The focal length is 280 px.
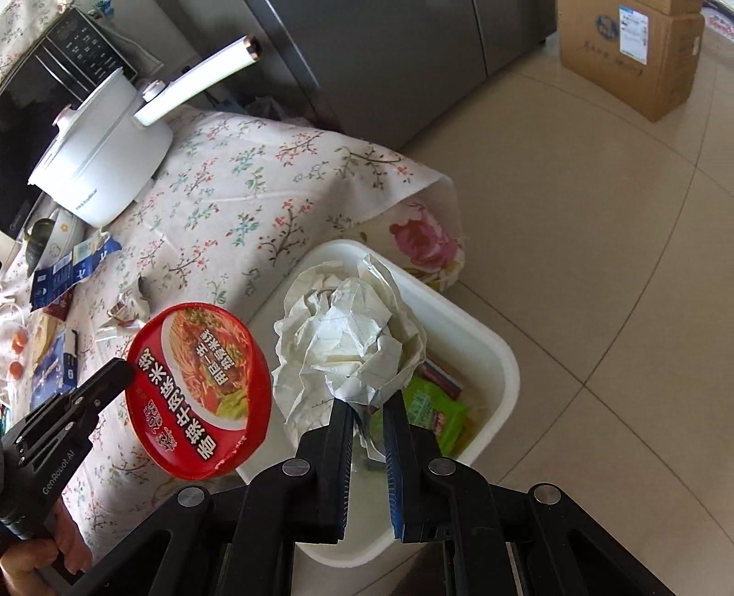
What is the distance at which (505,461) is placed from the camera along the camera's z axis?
1.315 ft

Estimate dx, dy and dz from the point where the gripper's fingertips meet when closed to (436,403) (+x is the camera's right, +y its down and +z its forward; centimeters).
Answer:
(8.3, 7.9, 25.4)

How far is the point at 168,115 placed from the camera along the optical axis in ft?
1.58

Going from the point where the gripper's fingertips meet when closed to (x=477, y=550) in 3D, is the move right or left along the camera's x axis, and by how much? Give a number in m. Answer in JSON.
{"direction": "right", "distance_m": 0.020}

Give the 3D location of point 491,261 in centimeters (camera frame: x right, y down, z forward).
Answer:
(20.3, -7.8, 51.2)

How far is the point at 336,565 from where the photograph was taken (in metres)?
0.19

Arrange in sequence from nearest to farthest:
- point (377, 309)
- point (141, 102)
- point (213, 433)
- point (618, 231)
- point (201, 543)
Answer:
1. point (201, 543)
2. point (377, 309)
3. point (213, 433)
4. point (141, 102)
5. point (618, 231)

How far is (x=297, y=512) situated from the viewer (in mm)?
66

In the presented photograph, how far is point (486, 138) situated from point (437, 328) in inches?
20.65

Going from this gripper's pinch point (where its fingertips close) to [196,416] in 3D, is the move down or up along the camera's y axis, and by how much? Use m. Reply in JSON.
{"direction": "down", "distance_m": 0.026}

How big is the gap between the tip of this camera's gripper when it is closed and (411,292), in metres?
0.15

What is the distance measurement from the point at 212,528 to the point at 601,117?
37.15 inches

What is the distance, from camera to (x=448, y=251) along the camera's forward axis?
0.37 metres

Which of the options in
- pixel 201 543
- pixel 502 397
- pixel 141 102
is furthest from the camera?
pixel 141 102

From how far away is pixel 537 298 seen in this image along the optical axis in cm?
46.8

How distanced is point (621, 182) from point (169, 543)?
776mm

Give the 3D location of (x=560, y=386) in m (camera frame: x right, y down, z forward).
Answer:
(0.280, 0.114, 0.412)

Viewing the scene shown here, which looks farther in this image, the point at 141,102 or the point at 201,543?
the point at 141,102

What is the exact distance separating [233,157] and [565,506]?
41.6 centimetres

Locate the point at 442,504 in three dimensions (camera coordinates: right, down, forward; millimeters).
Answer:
(18, 47, 68)

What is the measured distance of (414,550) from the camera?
396 millimetres

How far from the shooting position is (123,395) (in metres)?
0.26

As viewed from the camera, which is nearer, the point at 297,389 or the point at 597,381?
the point at 297,389

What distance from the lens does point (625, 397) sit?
14.61 inches

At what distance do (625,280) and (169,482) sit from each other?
0.72 m

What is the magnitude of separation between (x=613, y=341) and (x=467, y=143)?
1.576 feet

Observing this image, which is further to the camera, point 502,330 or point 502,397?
point 502,330
